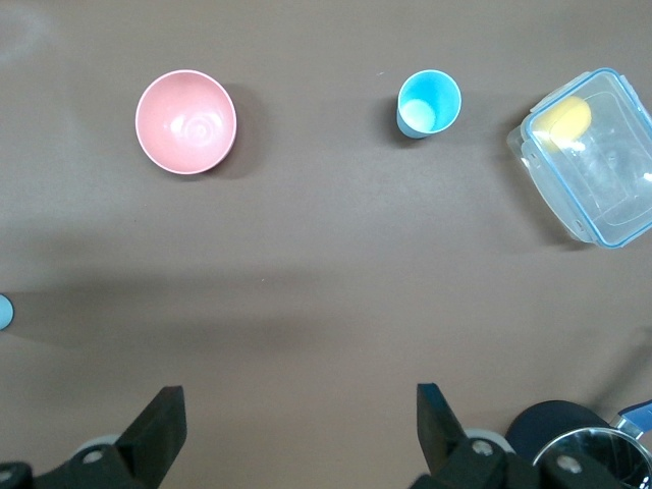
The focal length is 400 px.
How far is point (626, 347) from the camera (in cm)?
57.4
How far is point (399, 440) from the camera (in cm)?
59.2
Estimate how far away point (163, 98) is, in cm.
53.4
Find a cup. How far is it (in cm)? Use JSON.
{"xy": [429, 107], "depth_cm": 55.0}
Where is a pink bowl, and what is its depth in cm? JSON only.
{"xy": [186, 124], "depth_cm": 55.7}
